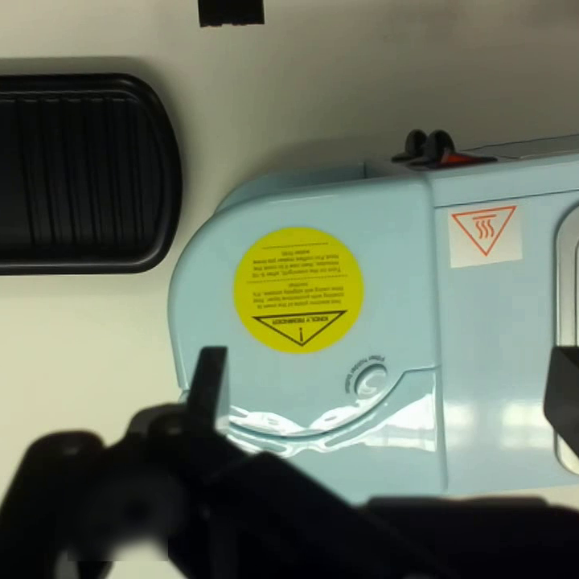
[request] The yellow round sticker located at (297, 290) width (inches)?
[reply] 2.6in
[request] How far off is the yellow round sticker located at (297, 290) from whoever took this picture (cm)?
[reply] 29.5cm
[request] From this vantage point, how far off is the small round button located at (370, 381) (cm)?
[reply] 30.5cm
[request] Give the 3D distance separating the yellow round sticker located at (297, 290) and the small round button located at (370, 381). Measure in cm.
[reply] 6.1cm
